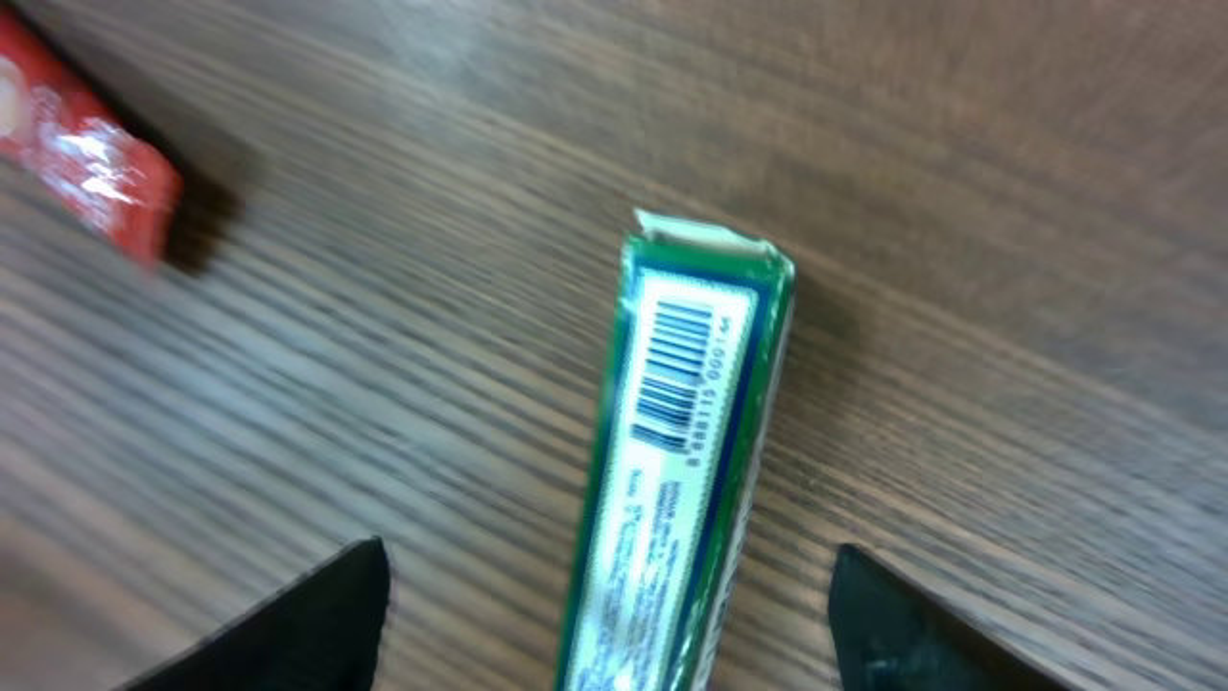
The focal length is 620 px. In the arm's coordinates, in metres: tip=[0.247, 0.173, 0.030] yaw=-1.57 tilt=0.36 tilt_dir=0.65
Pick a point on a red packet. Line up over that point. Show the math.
Red packet: pixel (104, 171)
Spot straight below the gripper: (611, 561)
Gap right in the image ≈ -0.127 m
Gap up in the image ≈ 0.066 m
Image right, in the arm's axes = (cos(yaw), sin(yaw)) = (cos(-1.57), sin(-1.57)) = (0.001, -1.000)
Image up, in the arm's axes = (-sin(yaw), cos(yaw)) = (1.000, 0.001)
Move = gap right * image right + gap up * image up = -0.127 * (0.001, -1.000) + 0.066 * (1.000, 0.001) = (0.066, 0.127) m
Goal = tip + move = (0.247, 0.173) + (0.066, 0.127) = (0.313, 0.300) m
Length of the move = sqrt(0.066^2 + 0.127^2) = 0.143 m
Lined up already (within 0.02 m)? 0.143 >= 0.02, so no
